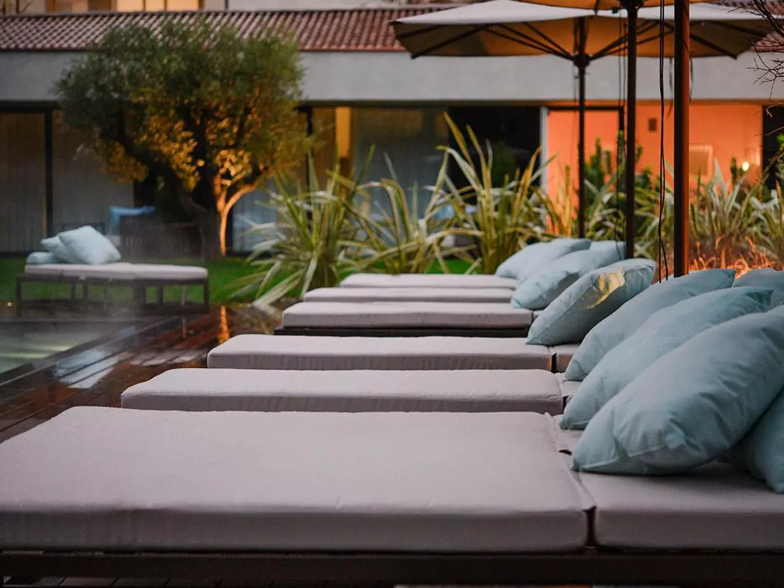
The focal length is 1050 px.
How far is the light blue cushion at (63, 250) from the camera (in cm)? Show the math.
Edges: (41, 240), (81, 262)
True size ≈ 32.5 cm
Size in the image = √((81 − 41)² + (262 − 240)²) = 46 px
Distance from the camera = focal length × true size / size in the image = 1050 × 32.5 / 46 = 741.8 cm
